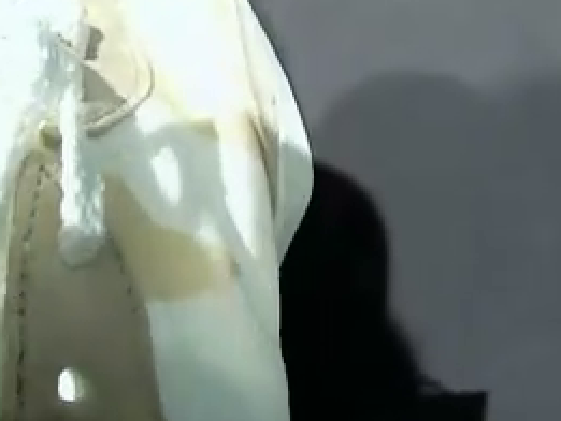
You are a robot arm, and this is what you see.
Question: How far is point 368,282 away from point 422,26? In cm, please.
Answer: 9.1cm.

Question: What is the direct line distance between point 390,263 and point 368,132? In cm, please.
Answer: 4.3cm.

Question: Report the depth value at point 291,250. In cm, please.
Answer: 14.5cm.

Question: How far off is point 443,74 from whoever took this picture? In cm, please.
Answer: 14.4cm.

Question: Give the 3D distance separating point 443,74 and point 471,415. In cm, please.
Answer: 11.7cm.

